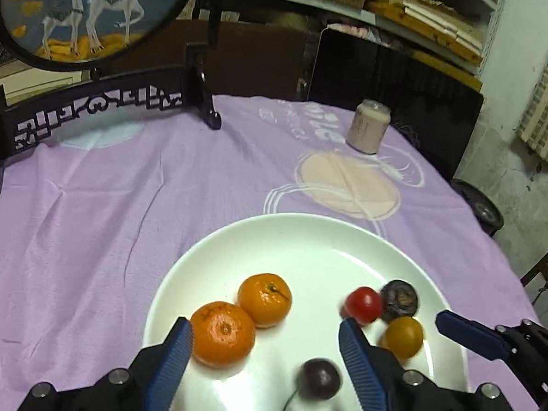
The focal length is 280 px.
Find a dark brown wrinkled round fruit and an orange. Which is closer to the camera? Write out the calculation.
Dark brown wrinkled round fruit: at (399, 296), depth: about 23.0 cm
Orange: at (263, 296), depth: about 19.5 cm
Depths: 19.5 < 23.0
Closer: orange
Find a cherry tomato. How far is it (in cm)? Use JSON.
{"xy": [363, 304], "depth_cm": 21.5}
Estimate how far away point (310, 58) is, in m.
0.95
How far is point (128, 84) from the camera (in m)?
0.36
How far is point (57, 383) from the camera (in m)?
0.15
